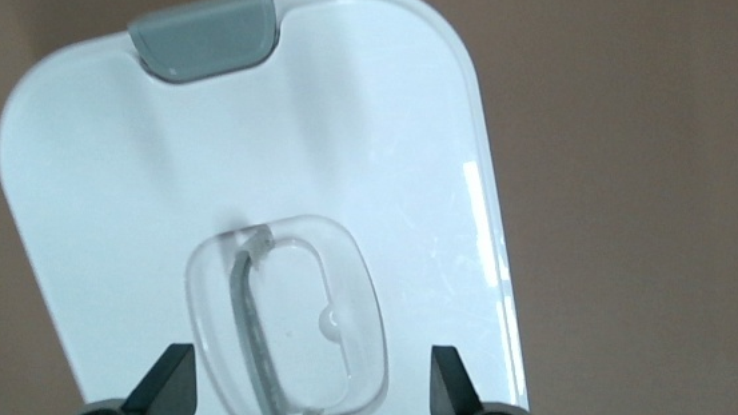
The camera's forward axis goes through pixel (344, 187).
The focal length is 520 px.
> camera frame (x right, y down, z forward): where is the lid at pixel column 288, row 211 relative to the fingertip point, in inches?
[-0.7, -2.0, 3.7]
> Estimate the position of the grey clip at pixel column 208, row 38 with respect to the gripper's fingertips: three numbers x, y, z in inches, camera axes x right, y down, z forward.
[-1.9, -5.0, 2.5]
